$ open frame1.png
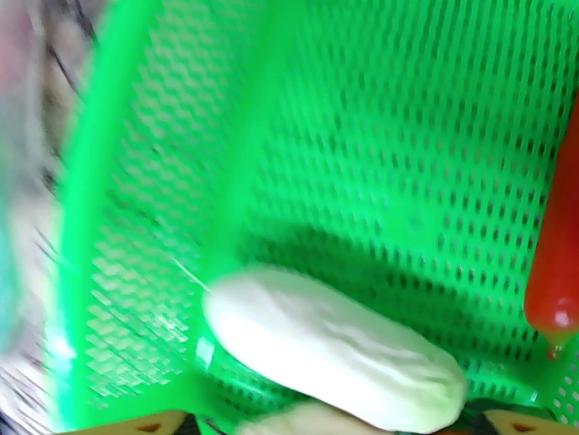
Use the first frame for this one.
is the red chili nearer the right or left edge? right
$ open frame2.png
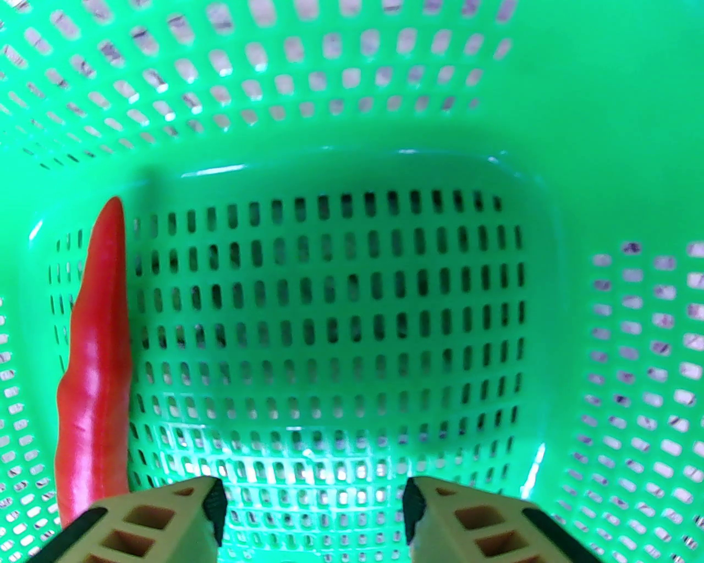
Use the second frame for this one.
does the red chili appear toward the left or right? left
